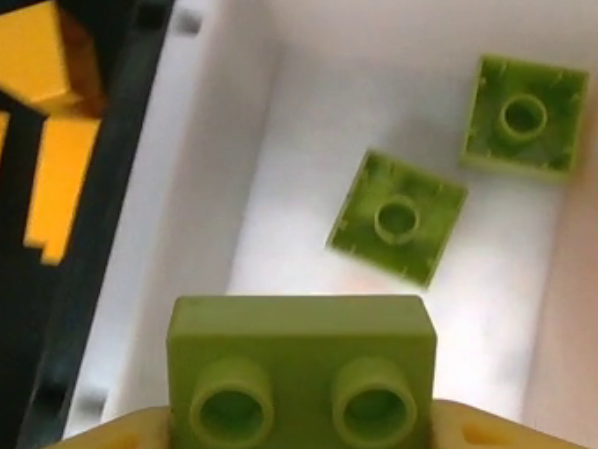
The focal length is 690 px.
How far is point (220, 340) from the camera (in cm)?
7.9
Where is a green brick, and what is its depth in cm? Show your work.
Location: (301, 397)
Endpoints: (173, 448), (426, 448)
Size in the image = 426 - 173 = 253 px
Actual size ≈ 3.0 cm
Distance = focal length × actual size / size in the image = 690 × 3.0 / 253 = 8.2 cm
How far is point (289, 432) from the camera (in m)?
0.082
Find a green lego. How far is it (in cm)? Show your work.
Location: (398, 213)
Endpoints: (346, 196), (447, 238)
Size in the image = √((447 - 346)² + (238 - 196)²) = 109 px
Actual size ≈ 3.1 cm
Distance = focal length × actual size / size in the image = 690 × 3.1 / 109 = 19.6 cm
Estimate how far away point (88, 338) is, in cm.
15.1
